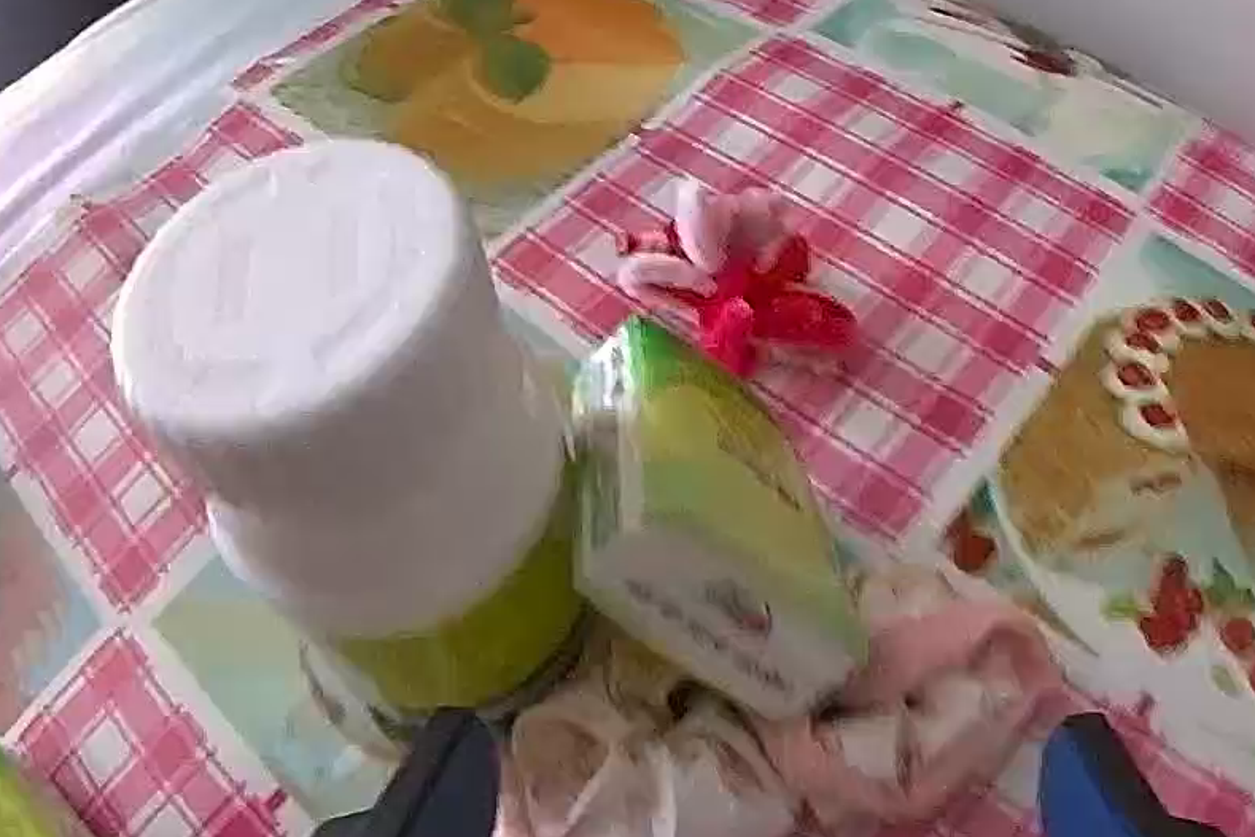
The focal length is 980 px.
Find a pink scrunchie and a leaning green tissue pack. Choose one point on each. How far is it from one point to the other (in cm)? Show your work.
Pink scrunchie: pixel (928, 712), depth ≈ 16.3 cm
Leaning green tissue pack: pixel (713, 529), depth ≈ 13.8 cm
Difference in the image plane ≈ 4.9 cm
Depth difference = 16.3 - 13.8 = 2.5 cm
Total distance = √(difference in the image plane² + depth difference²) = √(4.9² + 2.5²) = 5.5 cm
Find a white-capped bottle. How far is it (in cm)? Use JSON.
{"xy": [331, 358], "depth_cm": 10.2}
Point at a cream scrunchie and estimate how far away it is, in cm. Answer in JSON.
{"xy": [649, 815], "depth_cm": 15.3}
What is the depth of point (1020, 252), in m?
0.24
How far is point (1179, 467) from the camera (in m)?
0.21
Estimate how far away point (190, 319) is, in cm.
10.5
